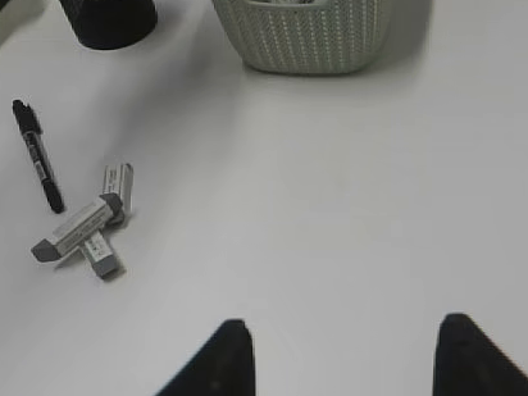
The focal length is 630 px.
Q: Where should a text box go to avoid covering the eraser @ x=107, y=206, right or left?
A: Right
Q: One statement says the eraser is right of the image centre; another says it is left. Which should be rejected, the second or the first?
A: The first
